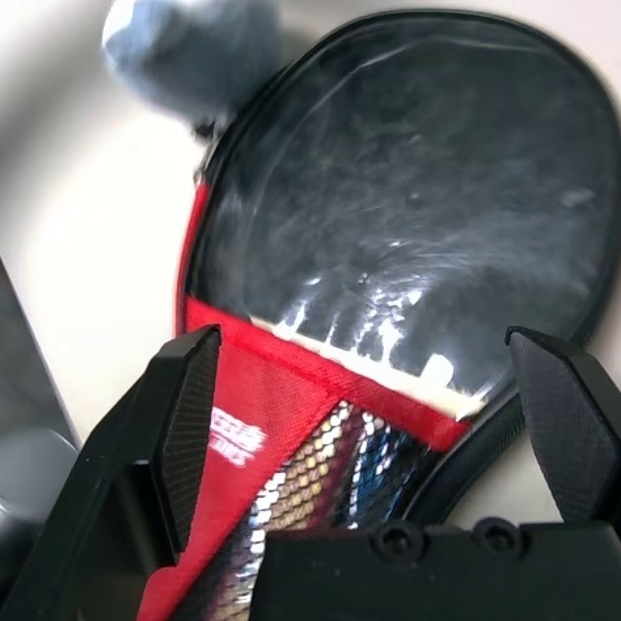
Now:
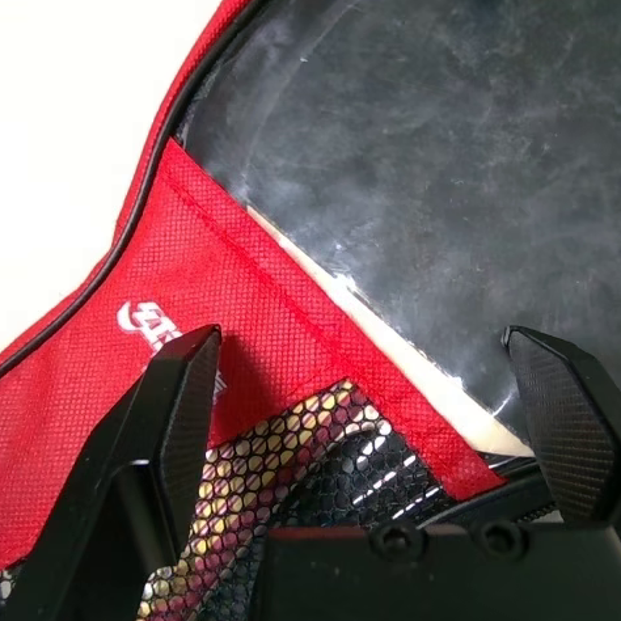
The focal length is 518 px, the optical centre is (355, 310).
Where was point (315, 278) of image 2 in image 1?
[304, 345]
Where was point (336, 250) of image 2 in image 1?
[309, 322]
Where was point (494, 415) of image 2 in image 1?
[461, 392]
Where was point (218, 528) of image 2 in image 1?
hidden
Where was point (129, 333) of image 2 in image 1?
hidden
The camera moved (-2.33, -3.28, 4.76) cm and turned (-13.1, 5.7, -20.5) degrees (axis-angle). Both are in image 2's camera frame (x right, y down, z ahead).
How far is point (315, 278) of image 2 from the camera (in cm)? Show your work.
Same point in image 1: (304, 345)
Lens distortion: small
Without the rotation = (304, 345) rotated by (13.1, -5.7, 20.5) degrees = (263, 198)
Parallax in y = 198 - 278 = -80 px
Pixels from centre = 198 - 310 = -112 px
Depth = (focal length × move down - pixels from centre × move ahead) / parallax = (518 × (-3.28) - (-112) × 4.76) / (-80) = (-1699.04 - (-533.12)) / (-80) = -1165.92 / (-80) = 14.6 cm
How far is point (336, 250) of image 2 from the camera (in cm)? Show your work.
Same point in image 1: (309, 322)
Lens distortion: small
Without the rotation = (309, 322) rotated by (13.1, -5.7, 20.5) degrees = (276, 177)
Parallax in y = 177 - 250 = -73 px
Pixels from centre = 177 - 310 = -133 px
Depth = (focal length × move down - pixels from centre × move ahead) / parallax = (518 × (-3.28) - (-133) × 4.76) / (-73) = (-1699.04 - (-633.08)) / (-73) = -1065.96 / (-73) = 14.6 cm
